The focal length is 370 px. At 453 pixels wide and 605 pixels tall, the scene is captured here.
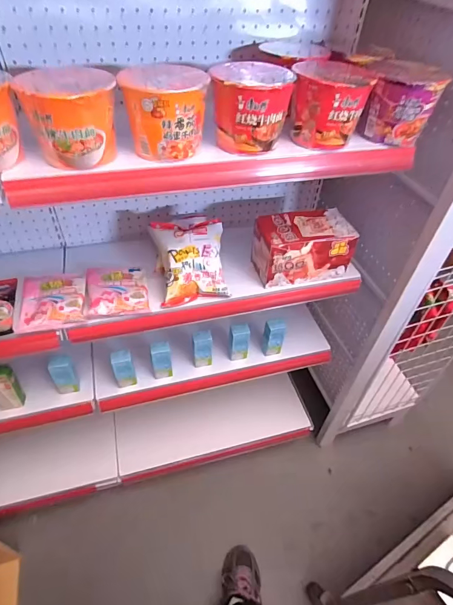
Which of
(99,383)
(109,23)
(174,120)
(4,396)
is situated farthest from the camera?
(99,383)

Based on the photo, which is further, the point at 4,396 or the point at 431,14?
the point at 4,396

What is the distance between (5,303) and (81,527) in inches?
39.05

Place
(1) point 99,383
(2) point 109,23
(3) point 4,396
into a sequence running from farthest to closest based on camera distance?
1. (1) point 99,383
2. (3) point 4,396
3. (2) point 109,23

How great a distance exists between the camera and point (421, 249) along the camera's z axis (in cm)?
76.4

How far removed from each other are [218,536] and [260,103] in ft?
4.841

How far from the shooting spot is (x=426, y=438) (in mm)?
1418

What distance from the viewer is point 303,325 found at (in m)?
1.177

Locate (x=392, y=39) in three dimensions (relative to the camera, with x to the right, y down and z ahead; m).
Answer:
(0.340, -0.537, 0.758)

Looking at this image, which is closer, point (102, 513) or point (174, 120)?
point (174, 120)

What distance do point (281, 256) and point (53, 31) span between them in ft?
1.915

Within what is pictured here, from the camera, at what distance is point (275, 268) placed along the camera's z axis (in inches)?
32.30

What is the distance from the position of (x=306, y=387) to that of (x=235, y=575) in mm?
658

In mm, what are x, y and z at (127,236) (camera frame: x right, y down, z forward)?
(-263, -175, 985)

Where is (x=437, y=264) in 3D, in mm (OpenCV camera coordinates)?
(443, -81, 778)

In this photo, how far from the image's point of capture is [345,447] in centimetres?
141.0

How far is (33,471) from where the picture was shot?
1.321 m

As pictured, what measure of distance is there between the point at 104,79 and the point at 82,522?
4.681 ft

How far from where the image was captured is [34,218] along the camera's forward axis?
87.2 centimetres

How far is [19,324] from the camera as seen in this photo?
28.77 inches

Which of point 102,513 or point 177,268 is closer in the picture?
point 177,268

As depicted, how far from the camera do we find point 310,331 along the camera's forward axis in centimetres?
116.5

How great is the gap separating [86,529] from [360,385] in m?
1.105
